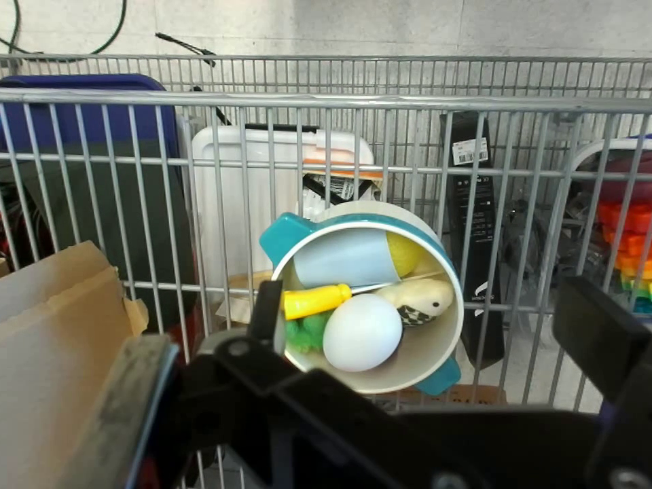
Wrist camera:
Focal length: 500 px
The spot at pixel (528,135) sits 89.7 centimeters from the camera.
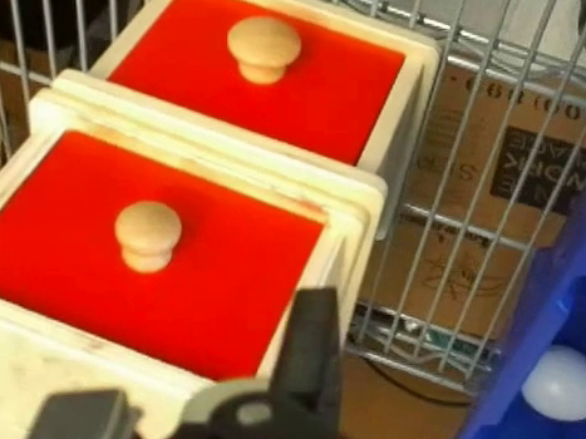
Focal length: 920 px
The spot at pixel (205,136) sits 38.9 centimeters from the camera.
